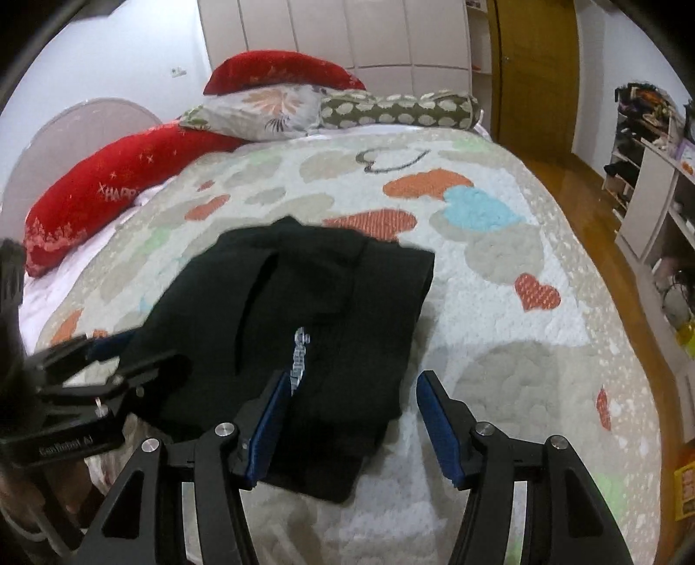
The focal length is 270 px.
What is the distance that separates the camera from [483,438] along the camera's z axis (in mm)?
67

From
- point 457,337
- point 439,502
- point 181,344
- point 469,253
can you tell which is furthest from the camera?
point 469,253

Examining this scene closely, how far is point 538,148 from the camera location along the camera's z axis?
6.082ft

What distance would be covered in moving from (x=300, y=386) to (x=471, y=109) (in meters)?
0.70

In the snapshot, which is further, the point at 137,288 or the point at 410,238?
the point at 137,288

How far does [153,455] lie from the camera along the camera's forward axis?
0.182 feet

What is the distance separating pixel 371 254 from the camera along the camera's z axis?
0.15 meters

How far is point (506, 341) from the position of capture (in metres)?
0.16

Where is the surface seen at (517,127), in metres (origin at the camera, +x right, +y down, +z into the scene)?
(1.641, -1.767, 1.778)

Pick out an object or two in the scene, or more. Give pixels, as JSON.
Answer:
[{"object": "wooden door", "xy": [534, 69]}]

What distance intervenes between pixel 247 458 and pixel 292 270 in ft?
0.37

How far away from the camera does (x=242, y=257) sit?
0.549 ft

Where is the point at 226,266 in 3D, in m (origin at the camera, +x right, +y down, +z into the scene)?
(-0.083, -0.028, 0.166)

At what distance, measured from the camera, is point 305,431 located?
0.373ft

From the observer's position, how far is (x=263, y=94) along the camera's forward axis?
0.59 metres

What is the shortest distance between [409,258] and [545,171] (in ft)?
8.23

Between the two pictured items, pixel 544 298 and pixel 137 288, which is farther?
pixel 137 288

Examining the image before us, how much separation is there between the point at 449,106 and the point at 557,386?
2.096 ft
